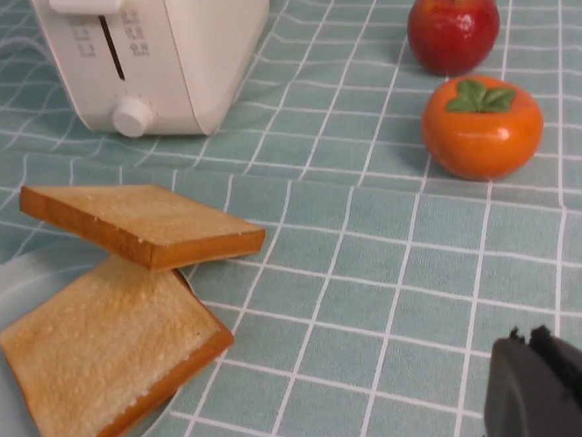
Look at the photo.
pixel (34, 112) minus pixel (22, 176) depth ... 8 cm.
farther target (pixel (331, 55), pixel (107, 180)) ... Pixel (331, 55).
camera-to-pixel (509, 185) distance ... 44 cm.
range to pixel (388, 72) ... 57 cm.
distance camera to pixel (25, 170) ... 52 cm.
pixel (34, 112) distance from pixel (107, 180) ... 17 cm.
